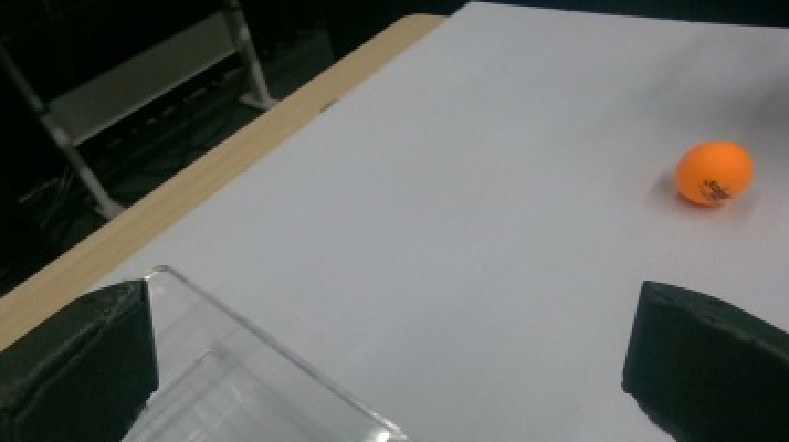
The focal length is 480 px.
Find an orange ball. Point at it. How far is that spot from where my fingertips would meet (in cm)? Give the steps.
Where the fingertips would meet: at (388, 297), depth ≈ 11.4 cm
Orange ball: at (717, 164), depth ≈ 29.5 cm
Forward = object depth − fingertip depth = 29.5 − 11.4 = 18.1 cm
Right of the fingertips ≈ 22.0 cm
Down from the fingertips ≈ -7.0 cm
Distance = √(forward² + right² + down²) = √(18.1² + 22.0² + (-7.0)²) = 29.3 cm
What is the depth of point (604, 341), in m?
0.269
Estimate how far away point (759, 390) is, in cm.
6.2
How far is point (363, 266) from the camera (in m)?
0.343
